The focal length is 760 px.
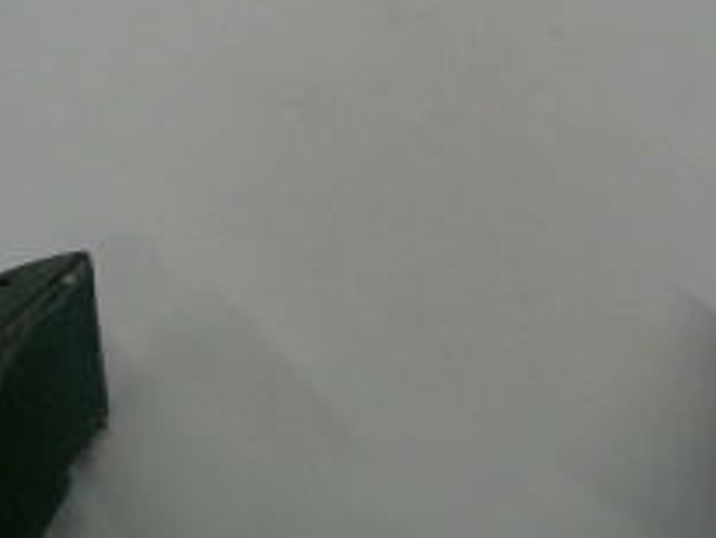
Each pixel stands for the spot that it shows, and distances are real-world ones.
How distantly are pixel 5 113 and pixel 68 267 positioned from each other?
53mm

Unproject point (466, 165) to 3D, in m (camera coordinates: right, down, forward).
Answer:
(0.017, -0.017, 0.121)

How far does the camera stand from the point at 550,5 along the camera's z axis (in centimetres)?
13.2

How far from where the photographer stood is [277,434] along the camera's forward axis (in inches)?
4.22

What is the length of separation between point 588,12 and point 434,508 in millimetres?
88

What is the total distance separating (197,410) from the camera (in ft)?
0.355

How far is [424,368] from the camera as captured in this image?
110 mm

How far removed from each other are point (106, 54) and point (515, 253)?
3.00 inches

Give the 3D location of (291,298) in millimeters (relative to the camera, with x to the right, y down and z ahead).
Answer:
(-10, 4, 112)

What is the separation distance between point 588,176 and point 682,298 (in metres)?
0.023

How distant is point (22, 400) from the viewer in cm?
7.4

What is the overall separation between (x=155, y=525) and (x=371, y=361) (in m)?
0.037

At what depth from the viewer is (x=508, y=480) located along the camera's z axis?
0.104m

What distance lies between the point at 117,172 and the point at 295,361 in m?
0.042

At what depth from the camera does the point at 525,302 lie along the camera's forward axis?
114 millimetres

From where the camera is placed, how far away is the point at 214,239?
0.376 feet

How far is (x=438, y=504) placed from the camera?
0.103 meters

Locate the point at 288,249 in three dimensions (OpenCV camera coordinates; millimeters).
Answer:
(-11, -3, 116)
